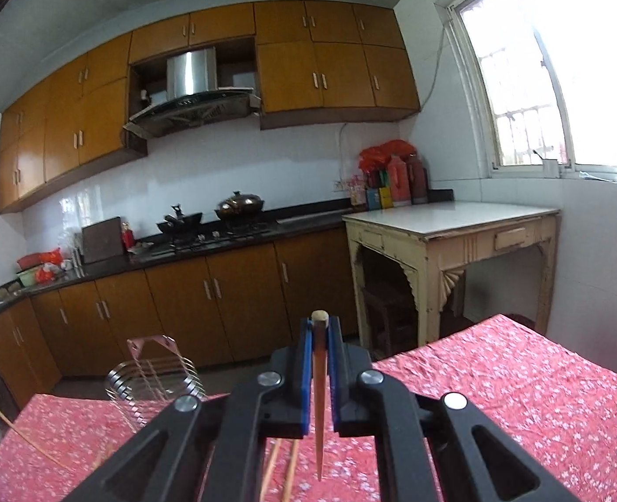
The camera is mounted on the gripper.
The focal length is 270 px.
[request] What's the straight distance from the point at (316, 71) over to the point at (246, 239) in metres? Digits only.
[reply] 1.10
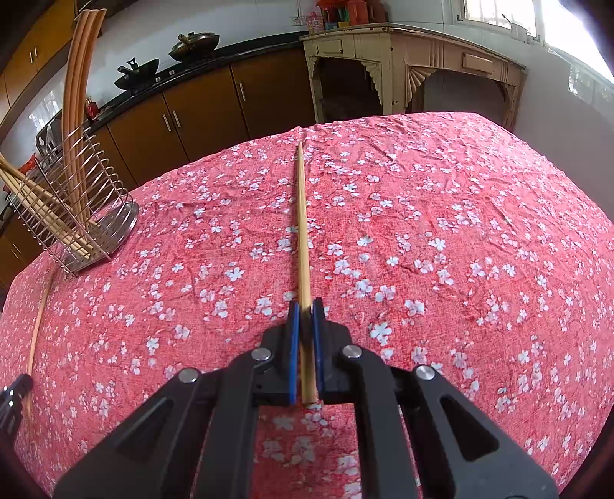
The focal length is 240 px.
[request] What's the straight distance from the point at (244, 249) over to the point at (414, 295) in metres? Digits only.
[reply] 0.11
